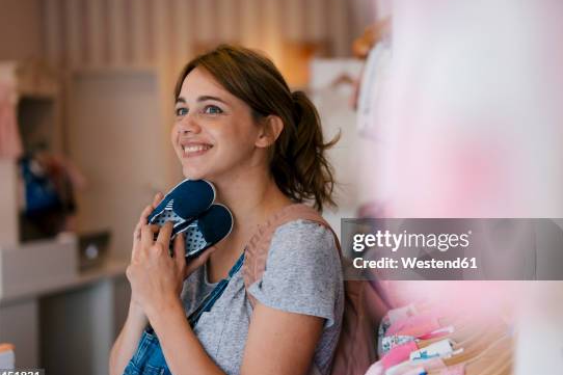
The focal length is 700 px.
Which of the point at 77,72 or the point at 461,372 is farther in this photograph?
the point at 77,72

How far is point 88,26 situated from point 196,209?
2.85 meters

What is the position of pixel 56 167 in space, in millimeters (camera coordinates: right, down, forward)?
(-1183, -104, 3711)

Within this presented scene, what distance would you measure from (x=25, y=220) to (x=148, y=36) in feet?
3.93

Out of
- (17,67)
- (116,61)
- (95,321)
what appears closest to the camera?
(95,321)

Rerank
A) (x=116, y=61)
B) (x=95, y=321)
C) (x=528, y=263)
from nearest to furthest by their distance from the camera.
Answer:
(x=528, y=263), (x=95, y=321), (x=116, y=61)

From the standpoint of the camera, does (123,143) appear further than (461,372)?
Yes

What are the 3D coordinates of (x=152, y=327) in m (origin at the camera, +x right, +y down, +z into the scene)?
(-0.18, 0.19, 0.96)

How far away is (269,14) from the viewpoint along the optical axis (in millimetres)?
3914

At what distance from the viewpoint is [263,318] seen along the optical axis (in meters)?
0.84

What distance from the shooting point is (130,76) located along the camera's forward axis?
3958 millimetres

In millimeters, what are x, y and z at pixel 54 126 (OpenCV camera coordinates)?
(-1216, -328, 3775)

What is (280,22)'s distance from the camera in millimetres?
3913

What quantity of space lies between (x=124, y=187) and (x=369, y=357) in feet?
11.0

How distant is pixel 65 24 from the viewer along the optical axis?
3636 mm

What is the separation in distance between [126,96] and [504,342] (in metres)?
3.45

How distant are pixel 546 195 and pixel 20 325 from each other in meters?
1.76

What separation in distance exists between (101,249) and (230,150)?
6.09 ft

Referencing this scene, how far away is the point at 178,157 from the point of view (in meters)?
0.94

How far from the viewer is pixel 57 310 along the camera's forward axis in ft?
8.41

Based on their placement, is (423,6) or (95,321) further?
(95,321)

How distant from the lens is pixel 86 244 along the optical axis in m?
2.55

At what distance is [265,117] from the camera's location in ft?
2.99
